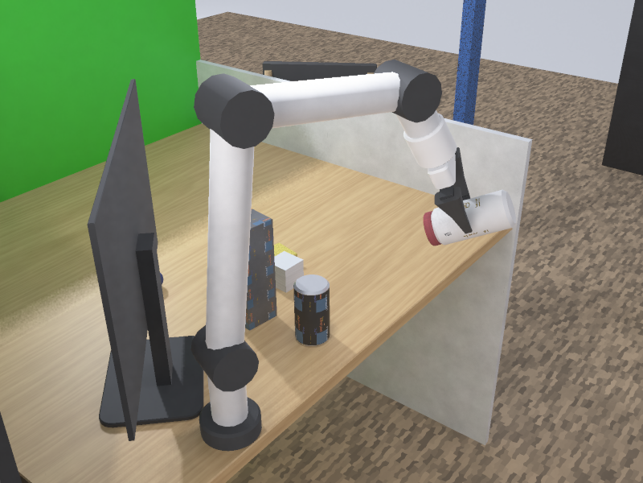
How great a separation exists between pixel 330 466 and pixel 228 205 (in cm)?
134.2

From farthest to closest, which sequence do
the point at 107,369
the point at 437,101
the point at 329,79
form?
1. the point at 107,369
2. the point at 437,101
3. the point at 329,79

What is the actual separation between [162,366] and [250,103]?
21.39 inches

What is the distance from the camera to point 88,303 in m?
1.48

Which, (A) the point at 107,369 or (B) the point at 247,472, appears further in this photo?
(B) the point at 247,472

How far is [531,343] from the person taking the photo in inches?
101.47

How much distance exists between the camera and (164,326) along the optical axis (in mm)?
1206

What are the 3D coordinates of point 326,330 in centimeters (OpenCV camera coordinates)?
(1.0, 16.6, 134.9)

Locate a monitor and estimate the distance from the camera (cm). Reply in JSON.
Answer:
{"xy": [137, 294], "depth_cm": 110.4}

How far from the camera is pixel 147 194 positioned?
1.33 m

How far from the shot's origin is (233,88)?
88.7cm

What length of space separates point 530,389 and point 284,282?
48.03 inches

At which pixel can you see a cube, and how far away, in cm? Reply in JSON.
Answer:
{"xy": [287, 270], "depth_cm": 148.8}

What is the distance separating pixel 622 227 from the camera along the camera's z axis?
10.862ft

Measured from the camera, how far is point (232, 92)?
879mm

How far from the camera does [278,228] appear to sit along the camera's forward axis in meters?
1.75

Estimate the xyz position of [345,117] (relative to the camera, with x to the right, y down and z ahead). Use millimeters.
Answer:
(33, -174, 1014)

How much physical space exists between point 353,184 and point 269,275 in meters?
0.65

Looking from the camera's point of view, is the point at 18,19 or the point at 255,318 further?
the point at 18,19
